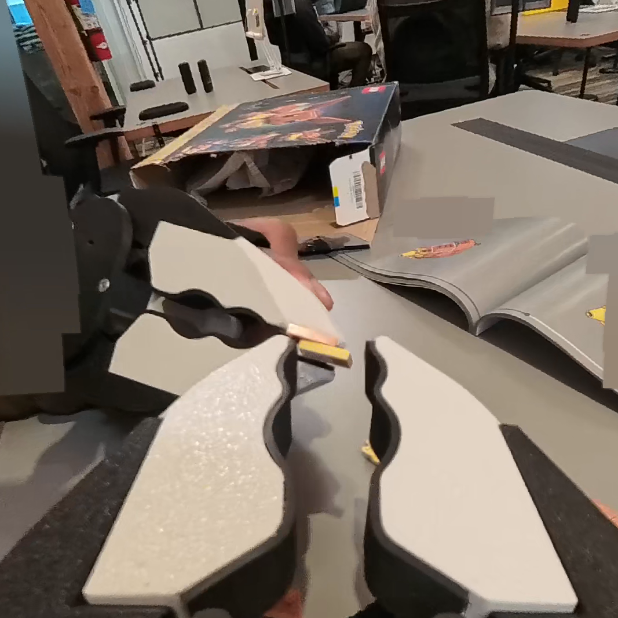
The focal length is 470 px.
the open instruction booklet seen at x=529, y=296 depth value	29.3 centimeters
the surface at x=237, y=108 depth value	71.4 centimeters
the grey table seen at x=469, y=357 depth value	29.4 centimeters
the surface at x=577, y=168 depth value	51.9 centimeters
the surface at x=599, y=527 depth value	6.8 centimeters
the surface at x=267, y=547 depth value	6.6 centimeters
